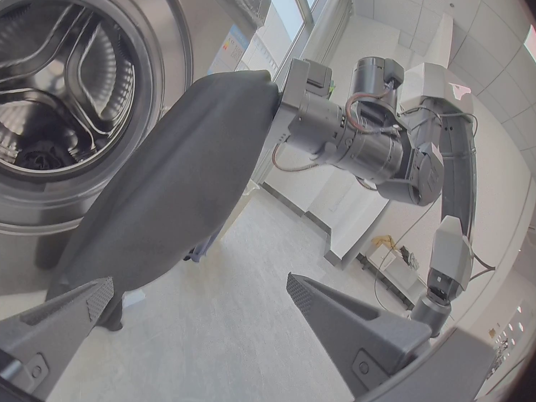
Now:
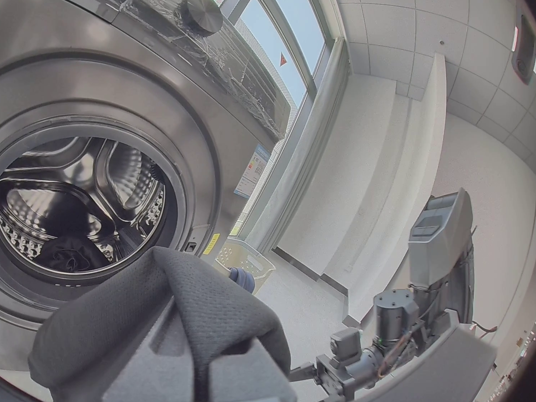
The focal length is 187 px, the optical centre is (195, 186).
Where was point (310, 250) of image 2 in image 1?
[296, 186]
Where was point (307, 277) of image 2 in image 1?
[292, 212]
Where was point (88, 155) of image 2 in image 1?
[59, 61]
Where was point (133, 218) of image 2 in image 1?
[110, 129]
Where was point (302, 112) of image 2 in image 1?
[298, 42]
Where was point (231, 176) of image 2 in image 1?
[203, 54]
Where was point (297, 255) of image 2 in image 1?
[283, 190]
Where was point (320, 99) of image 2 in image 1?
[317, 32]
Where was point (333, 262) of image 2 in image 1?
[318, 200]
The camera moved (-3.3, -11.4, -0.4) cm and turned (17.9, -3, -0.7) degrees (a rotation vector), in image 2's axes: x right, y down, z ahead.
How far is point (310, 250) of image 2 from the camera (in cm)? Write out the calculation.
Match in image 1: (296, 186)
Lens distortion: too large to triangulate
Depth ≈ 203.4 cm
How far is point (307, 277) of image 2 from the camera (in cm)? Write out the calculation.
Match in image 1: (292, 212)
Lens distortion: too large to triangulate
Depth ≈ 194.4 cm
